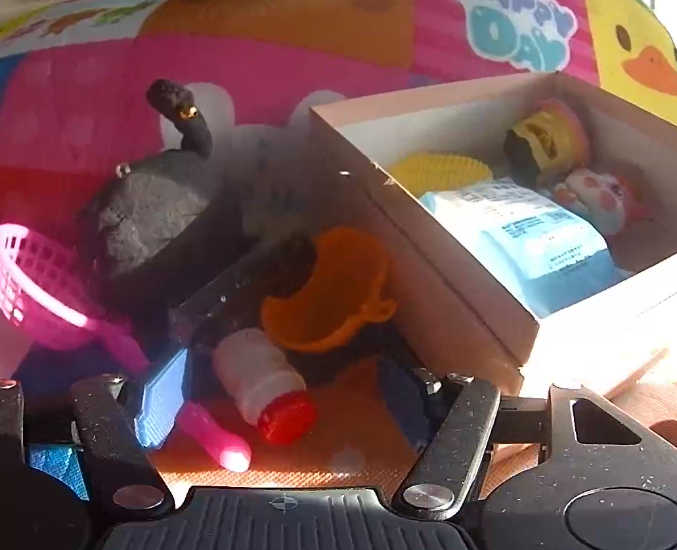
Of point <482, 96> and point <653, 355>, the shallower in depth is point <653, 355>.
Of point <612, 431> and point <375, 24>, the shallower in depth is point <612, 431>.
Of point <37, 432> and point <264, 338>, the shallower in depth is point <37, 432>.
Point <87, 240> is at a depth of 198 millimetres.
